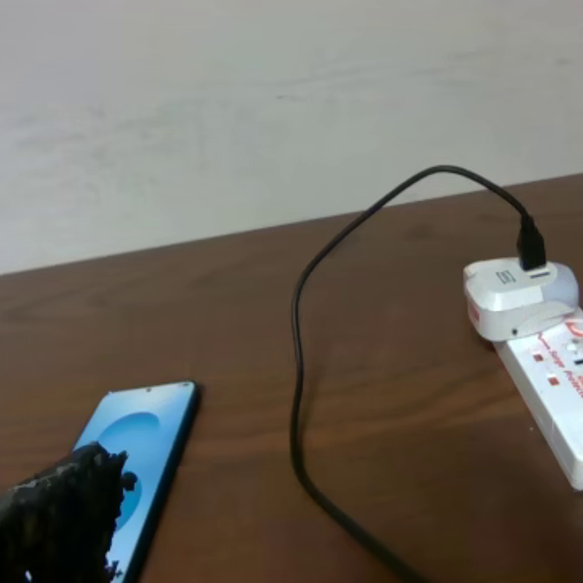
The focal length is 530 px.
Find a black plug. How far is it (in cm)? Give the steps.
Pixel: (530, 237)
Edge pixels: (525, 215), (534, 268)
Size in pixels = sqrt((534 - 525)^2 + (268 - 215)^2) = 54 px
True size ≈ 3.6 cm
Distance = focal length * true size / size in pixels = 530 * 3.6 / 54 = 35.3 cm
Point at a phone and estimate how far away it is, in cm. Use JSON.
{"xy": [141, 421], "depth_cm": 34.2}
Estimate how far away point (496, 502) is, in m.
0.268
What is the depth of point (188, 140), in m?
0.559
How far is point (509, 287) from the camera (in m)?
0.337
